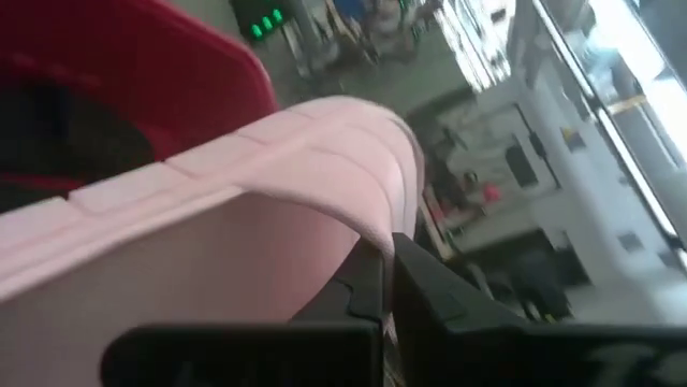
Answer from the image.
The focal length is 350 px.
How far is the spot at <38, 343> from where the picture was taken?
10 centimeters
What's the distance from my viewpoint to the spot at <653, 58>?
275 centimeters
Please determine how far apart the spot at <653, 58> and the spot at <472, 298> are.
380 centimeters
